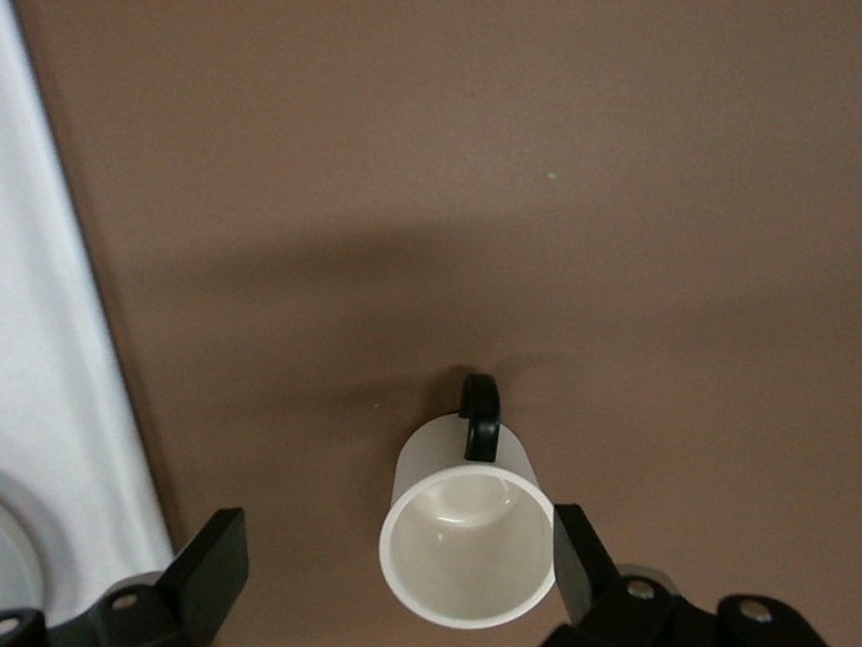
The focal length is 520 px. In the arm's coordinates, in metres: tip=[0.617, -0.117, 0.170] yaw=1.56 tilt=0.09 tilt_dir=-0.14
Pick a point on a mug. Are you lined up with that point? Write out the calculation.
Mug: at (466, 539)
Where the gripper would land: (418, 361)
Gap right in the picture ≈ 0.031 m
Gap up in the picture ≈ -0.125 m
Picture right, in the arm's axes = (cos(yaw), sin(yaw)) = (cos(1.56), sin(1.56)) = (0.011, 1.000)
Picture up, in the arm's axes = (-sin(yaw), cos(yaw)) = (-1.000, 0.011)
Move = gap right × picture right + gap up × picture up = 0.031 × (0.011, 1.000) + (-0.125) × (-1.000, 0.011) = (0.125, 0.030) m
Goal = tip + move = (0.617, -0.117) + (0.125, 0.030) = (0.742, -0.087) m
Distance to move = √(0.125² + 0.030²) = 0.129 m
Lined up (within 0.02 m)? 0.129 ≥ 0.02, so no
